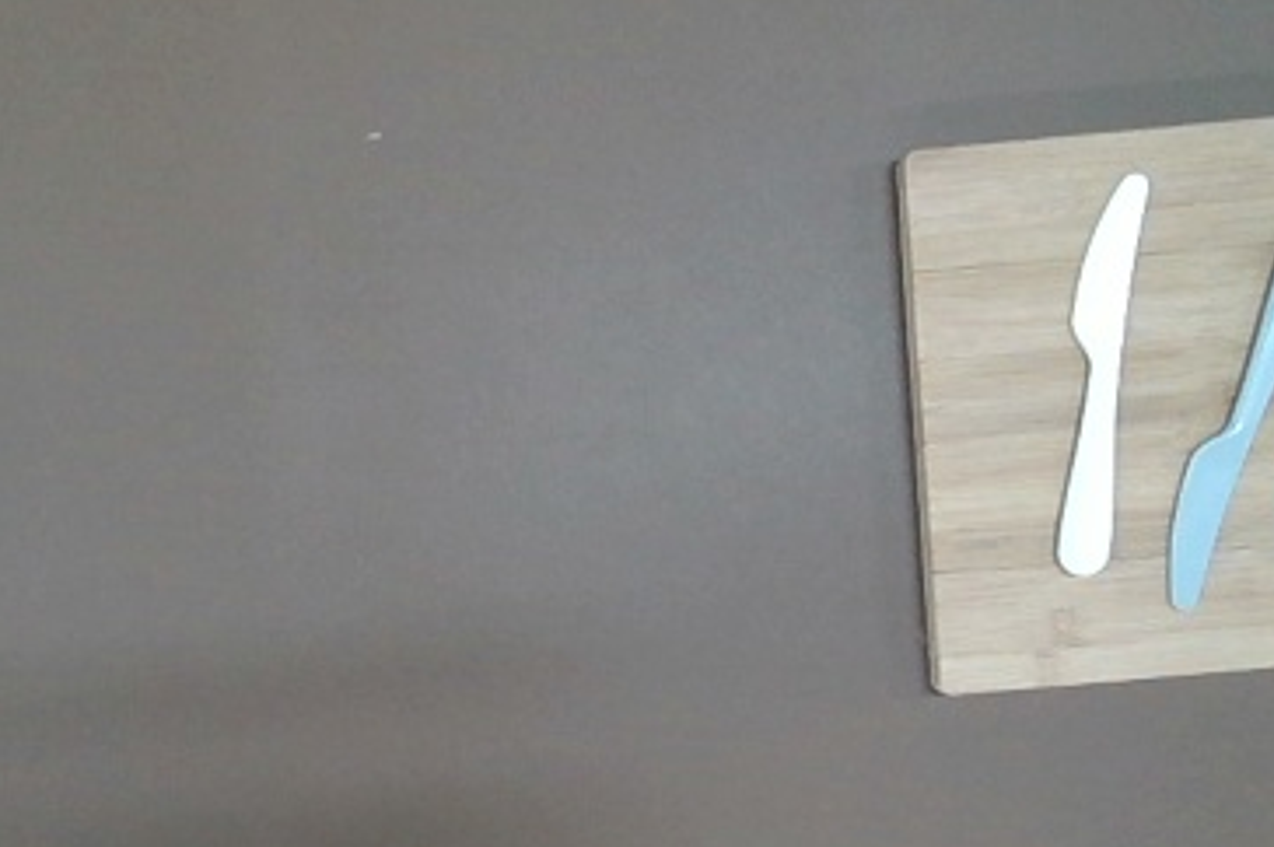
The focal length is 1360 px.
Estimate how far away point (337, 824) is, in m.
0.624
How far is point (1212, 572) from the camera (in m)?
0.593
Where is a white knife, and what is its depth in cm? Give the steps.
Position in the image: (1104, 274)
Endpoints: (1076, 575), (1116, 185)
Span in pixels = √((1116 - 1076)² + (575 - 185)²) = 392 px
True span ≈ 16.8 cm
Distance from the camera = focal length × true span / span in pixels = 1360 × 16.8 / 392 = 58.3 cm
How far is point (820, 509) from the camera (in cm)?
60.7
